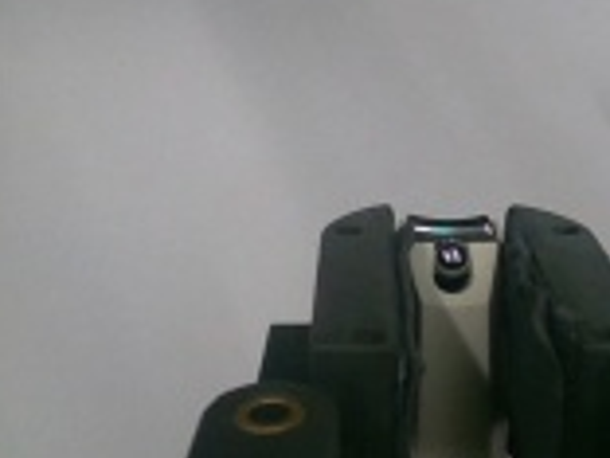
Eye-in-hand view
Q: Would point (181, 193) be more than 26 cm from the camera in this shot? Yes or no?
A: No
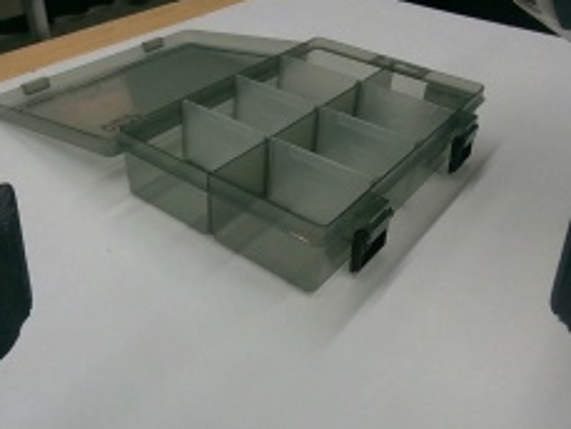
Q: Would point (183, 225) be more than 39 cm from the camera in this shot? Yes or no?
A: No
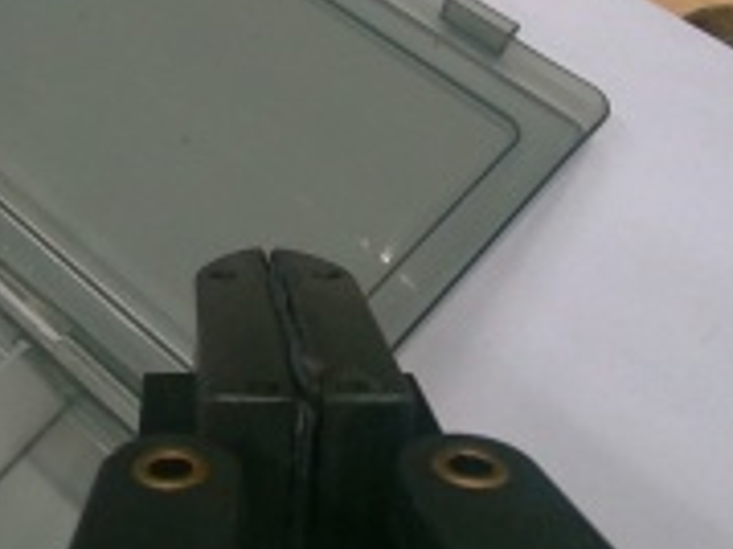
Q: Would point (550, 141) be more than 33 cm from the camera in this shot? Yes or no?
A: No
